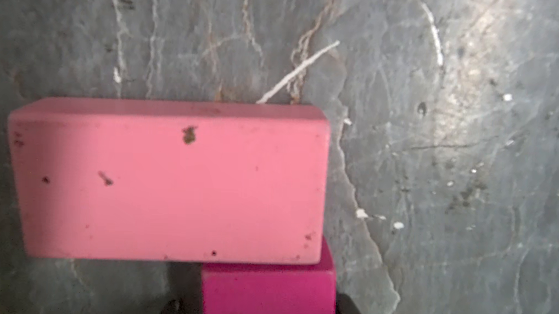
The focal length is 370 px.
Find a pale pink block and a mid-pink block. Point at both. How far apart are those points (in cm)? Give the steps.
Pale pink block: pixel (144, 180), depth ≈ 7.1 cm
Mid-pink block: pixel (268, 305), depth ≈ 7.7 cm
Difference in the image plane ≈ 3.5 cm
Depth difference = 7.7 − 7.1 = 0.6 cm
Straight-line distance = √(difference in the image plane² + depth difference²) = √(3.5² + 0.6²) = 3.6 cm
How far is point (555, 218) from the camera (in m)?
0.090
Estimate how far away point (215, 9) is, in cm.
7.8
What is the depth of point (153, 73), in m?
0.081
